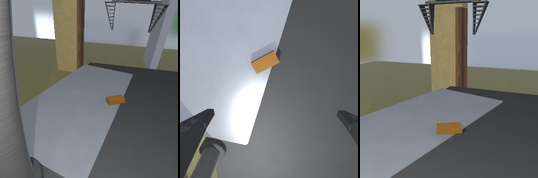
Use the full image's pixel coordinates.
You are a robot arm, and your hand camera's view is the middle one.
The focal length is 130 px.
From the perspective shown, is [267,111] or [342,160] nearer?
[267,111]

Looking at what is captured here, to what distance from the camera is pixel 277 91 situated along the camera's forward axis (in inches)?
14.43

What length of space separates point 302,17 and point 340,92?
227mm

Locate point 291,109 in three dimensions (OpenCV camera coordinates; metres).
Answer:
(0.069, 0.062, 0.392)

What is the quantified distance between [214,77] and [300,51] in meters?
0.235

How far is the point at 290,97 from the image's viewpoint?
0.375 m

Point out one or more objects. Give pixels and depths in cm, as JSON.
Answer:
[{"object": "block", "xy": [265, 62], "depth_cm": 31.2}]

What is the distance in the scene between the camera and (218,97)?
36.6 centimetres

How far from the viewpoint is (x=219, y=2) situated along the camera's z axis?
0.273 metres

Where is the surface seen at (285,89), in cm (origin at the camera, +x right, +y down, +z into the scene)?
(4.7, 0.2, 36.4)

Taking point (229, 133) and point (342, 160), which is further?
point (342, 160)

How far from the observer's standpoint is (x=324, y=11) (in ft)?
0.953

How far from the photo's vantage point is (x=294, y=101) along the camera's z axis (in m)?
0.382

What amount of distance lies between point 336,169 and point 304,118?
0.930 ft

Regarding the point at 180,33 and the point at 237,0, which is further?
the point at 180,33

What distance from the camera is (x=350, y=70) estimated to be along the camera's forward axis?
34.8 centimetres

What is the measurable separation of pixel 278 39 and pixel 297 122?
0.257 meters

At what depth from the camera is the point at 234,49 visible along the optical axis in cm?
31.3
